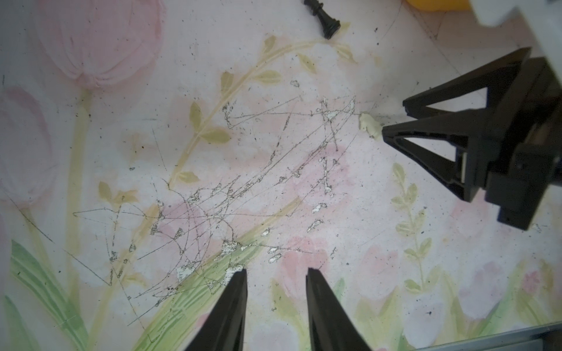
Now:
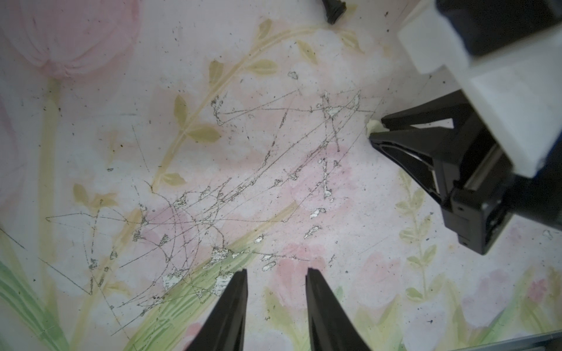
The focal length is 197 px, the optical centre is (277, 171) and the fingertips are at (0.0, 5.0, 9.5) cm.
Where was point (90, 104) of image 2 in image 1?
[116, 111]
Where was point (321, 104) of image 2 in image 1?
[320, 109]
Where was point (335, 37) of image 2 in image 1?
[331, 49]
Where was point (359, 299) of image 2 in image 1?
[360, 291]
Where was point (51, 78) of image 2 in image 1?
[83, 89]
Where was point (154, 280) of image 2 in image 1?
[169, 272]
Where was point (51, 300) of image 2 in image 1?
[74, 291]
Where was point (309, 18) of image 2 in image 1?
[308, 34]
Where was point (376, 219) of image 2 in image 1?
[373, 213]
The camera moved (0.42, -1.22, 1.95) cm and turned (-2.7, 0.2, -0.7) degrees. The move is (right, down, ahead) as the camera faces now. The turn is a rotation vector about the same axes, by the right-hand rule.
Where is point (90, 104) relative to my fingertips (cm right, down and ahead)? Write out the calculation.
In image 1: (116, 111)
Lens distortion: small
With the camera's turn undone = (116, 111) rotated by (2.7, -0.2, 0.7) degrees = (113, 98)
Shift in x = 113 - 90 = 23 px
Pixels from centre = 113 - 277 = -164 px
Depth = (focal length · move right - pixels from centre · move ahead) / shift = (197 · 0.42 - (-164) · 1.95) / 23 = (82.74 - (-319.8)) / 23 = 402.54 / 23 = 17.5 cm
Right of the camera ≈ -16.7 cm
Down from the camera ≈ -5.6 cm
Offset = (right, down, depth) - fingertips = (-16.7, -5.6, 17.5) - (0.0, 5.0, 9.5) = (-16.7, -10.6, 8.0) cm
Between the fingers? no
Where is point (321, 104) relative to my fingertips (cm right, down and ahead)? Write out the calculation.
In image 1: (320, 109)
Lens distortion: small
With the camera's turn undone = (320, 109) rotated by (2.7, -0.2, 0.7) degrees = (321, 99)
Shift in y = 99 - 104 = -5 px, too small to triangulate
Depth ≈ 19.2 cm
Right of the camera ≈ 4.3 cm
Down from the camera ≈ -6.1 cm
Offset = (right, down, depth) - fingertips = (4.3, -6.1, 19.2) - (0.0, 5.0, 9.5) = (4.3, -11.1, 9.7) cm
Between the fingers? no
